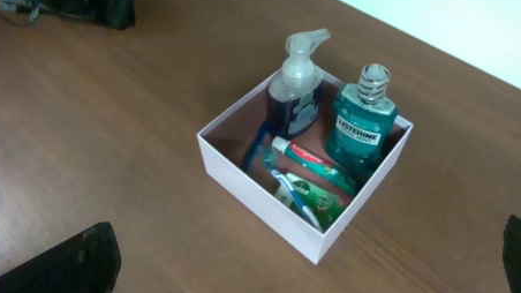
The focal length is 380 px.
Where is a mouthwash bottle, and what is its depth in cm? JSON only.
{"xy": [365, 111], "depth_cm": 43.3}
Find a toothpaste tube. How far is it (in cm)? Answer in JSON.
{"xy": [292, 149], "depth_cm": 52.5}
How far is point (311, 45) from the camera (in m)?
0.457
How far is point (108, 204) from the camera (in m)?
0.478
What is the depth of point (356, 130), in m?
0.463
